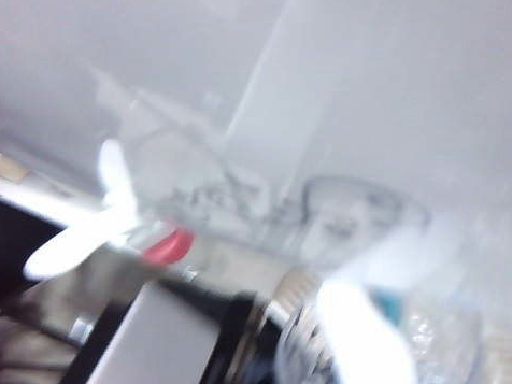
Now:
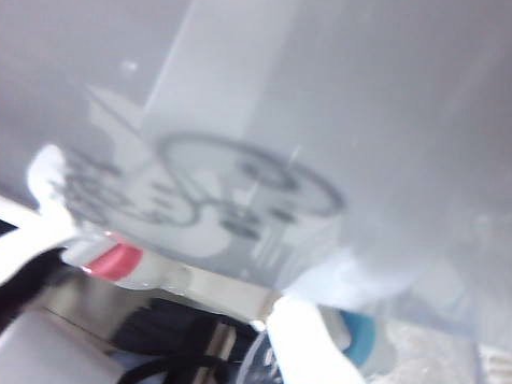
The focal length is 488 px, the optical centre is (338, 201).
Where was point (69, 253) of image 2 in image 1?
[132, 240]
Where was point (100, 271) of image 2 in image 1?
[160, 255]
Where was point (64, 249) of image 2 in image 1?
[128, 237]
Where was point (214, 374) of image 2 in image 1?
[255, 341]
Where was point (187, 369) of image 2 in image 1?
[232, 341]
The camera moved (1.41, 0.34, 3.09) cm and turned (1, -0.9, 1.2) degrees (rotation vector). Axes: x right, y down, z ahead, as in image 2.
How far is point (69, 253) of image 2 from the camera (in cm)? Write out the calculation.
In image 1: (132, 240)
Lens distortion: small
Corrected for the turn = (132, 240) rotated by (-1, 0.9, -1.2) degrees = (142, 253)
Shift in x = 142 - 69 = 73 px
Pixels from centre = 142 - 338 = -196 px
Depth = (focal length · move right - pixels from centre · move ahead) / shift = (488 · 1.41 - (-196) · 3.09) / 73 = (688.08 - (-605.64)) / 73 = 1293.72 / 73 = 17.7 cm
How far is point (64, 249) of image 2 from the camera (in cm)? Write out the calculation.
In image 1: (128, 237)
Lens distortion: small
Corrected for the turn = (128, 237) rotated by (-1, 0.9, -1.2) degrees = (138, 250)
Shift in x = 138 - 64 = 74 px
Pixels from centre = 138 - 338 = -200 px
Depth = (focal length · move right - pixels from centre · move ahead) / shift = (488 · 1.41 - (-200) · 3.09) / 74 = (688.08 - (-618)) / 74 = 1306.08 / 74 = 17.6 cm
